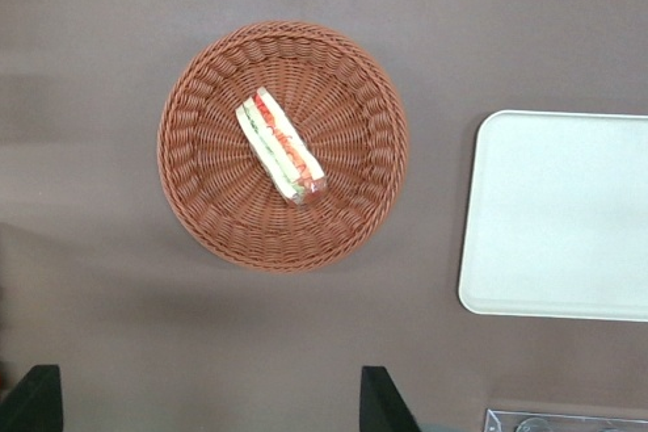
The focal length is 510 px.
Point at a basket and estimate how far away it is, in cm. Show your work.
Location: (210, 204)
Endpoints: (160, 123), (406, 169)
Size in pixels = √((406 - 160)² + (169 - 123)²) = 250 px
True size ≈ 29.3 cm
Depth = focal length · true size / size in pixels = 510 · 29.3 / 250 = 59.8 cm
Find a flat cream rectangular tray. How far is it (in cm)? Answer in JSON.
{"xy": [572, 217], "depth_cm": 64.9}
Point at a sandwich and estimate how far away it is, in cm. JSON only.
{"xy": [281, 147], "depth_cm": 55.0}
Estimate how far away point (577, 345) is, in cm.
68.3
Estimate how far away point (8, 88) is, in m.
0.652
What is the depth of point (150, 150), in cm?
65.9
